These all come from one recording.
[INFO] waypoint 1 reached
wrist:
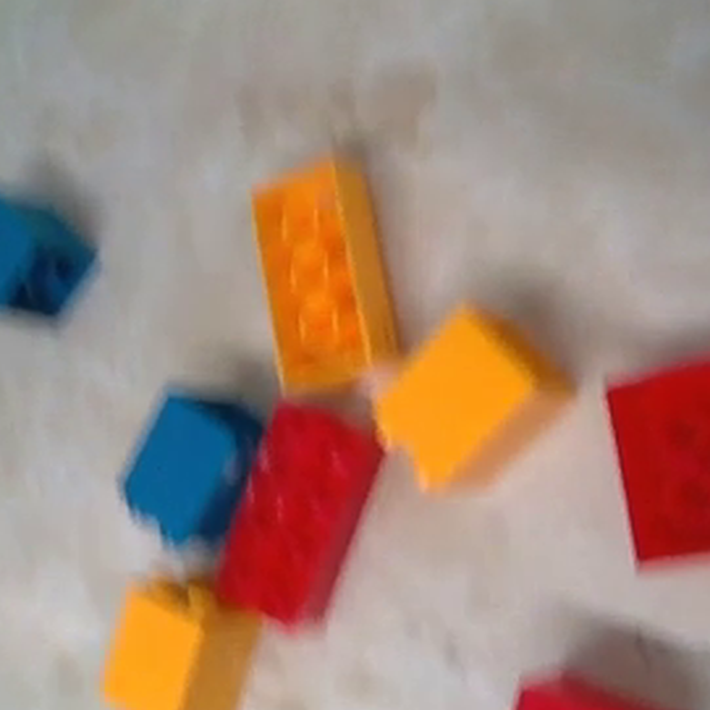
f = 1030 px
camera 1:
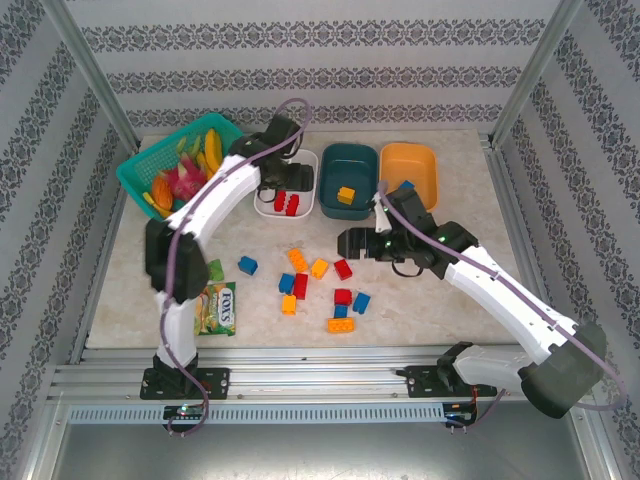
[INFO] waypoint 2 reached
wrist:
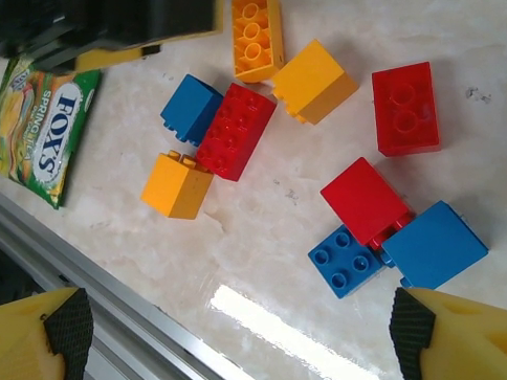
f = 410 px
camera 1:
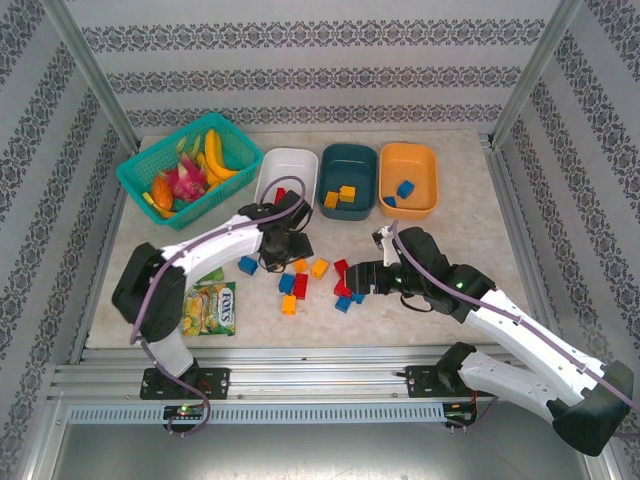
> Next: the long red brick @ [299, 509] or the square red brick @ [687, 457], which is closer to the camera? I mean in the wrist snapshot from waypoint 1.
the square red brick
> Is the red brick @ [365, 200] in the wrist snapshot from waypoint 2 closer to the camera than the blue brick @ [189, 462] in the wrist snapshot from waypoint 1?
yep
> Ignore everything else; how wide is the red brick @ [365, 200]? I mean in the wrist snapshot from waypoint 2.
3.2 cm
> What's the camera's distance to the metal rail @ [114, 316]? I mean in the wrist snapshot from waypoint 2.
35.0 cm
